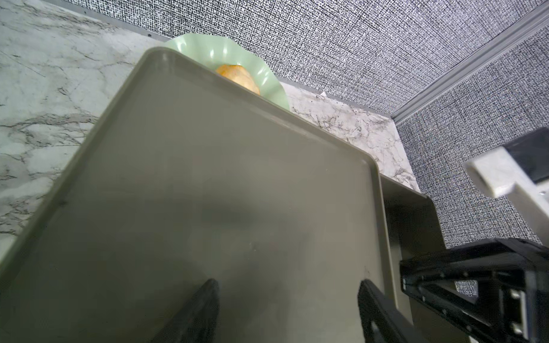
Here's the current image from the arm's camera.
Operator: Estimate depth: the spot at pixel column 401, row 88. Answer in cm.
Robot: Close to 65.5 centimetres.
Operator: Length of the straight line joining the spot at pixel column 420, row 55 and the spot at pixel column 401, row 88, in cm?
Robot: Just about 11.7 centimetres.
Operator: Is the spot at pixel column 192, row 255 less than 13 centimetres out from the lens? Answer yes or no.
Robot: yes
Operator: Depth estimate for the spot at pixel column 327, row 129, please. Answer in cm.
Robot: 51.8 centimetres or so.
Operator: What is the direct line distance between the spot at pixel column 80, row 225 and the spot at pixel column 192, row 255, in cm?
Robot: About 4.3 centimetres.
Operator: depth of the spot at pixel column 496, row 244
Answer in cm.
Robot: Estimated at 13.6 centimetres.
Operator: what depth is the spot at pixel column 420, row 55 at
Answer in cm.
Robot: Somewhere near 54.9 centimetres.
